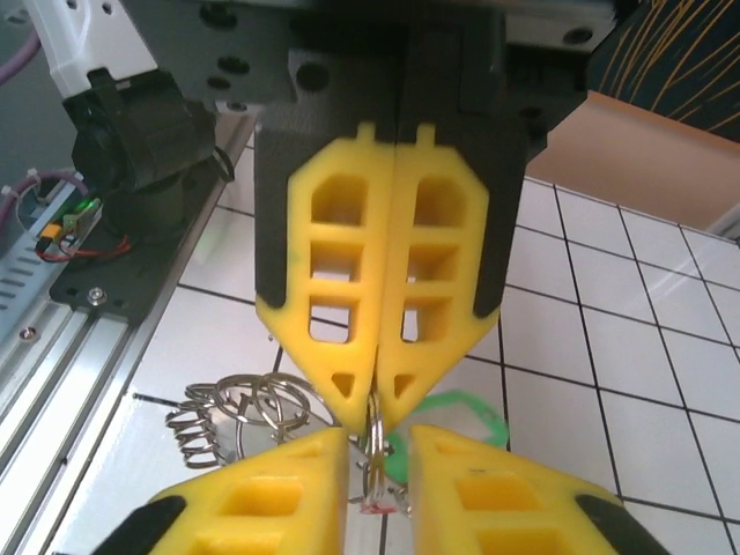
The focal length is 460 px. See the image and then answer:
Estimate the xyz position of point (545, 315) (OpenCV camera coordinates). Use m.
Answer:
(0.183, 0.034, 0.476)

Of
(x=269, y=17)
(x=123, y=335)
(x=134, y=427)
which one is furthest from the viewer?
(x=123, y=335)

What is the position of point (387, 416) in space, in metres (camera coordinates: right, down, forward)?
(0.004, 0.029, 0.100)

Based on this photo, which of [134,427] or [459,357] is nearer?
[459,357]

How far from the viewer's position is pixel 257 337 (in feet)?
1.228

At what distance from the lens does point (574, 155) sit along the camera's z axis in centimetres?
64.8

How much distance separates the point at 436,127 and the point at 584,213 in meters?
0.591

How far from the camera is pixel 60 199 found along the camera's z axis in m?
0.404

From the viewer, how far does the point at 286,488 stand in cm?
7.1

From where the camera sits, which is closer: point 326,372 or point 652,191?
point 326,372

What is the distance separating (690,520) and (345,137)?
0.460 m

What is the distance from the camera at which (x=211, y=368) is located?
34.8cm

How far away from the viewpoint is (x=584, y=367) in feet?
1.471

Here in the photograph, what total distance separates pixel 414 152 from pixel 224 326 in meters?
0.317

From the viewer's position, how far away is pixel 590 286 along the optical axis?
1.717 feet

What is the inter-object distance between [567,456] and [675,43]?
0.492m

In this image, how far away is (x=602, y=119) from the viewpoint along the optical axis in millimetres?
609

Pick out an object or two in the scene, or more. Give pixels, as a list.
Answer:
- coiled wire spring (193, 424)
